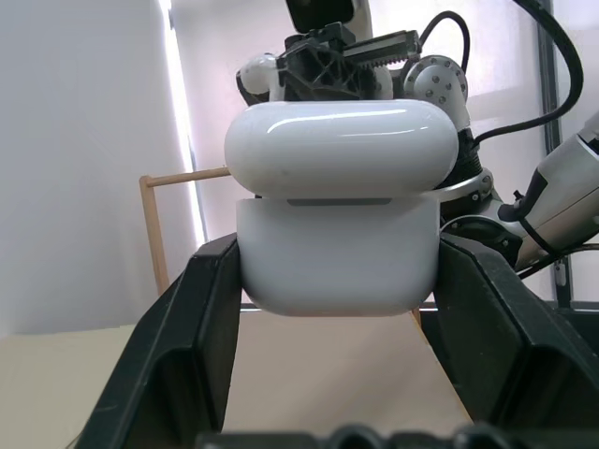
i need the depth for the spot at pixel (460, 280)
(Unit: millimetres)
around 79 mm
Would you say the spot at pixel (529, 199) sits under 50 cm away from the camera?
yes
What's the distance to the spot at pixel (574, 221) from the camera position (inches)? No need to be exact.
around 11 in
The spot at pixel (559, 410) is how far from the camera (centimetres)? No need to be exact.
around 6 cm
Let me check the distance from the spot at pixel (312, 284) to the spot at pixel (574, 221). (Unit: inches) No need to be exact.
around 11 in
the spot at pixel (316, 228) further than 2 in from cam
yes
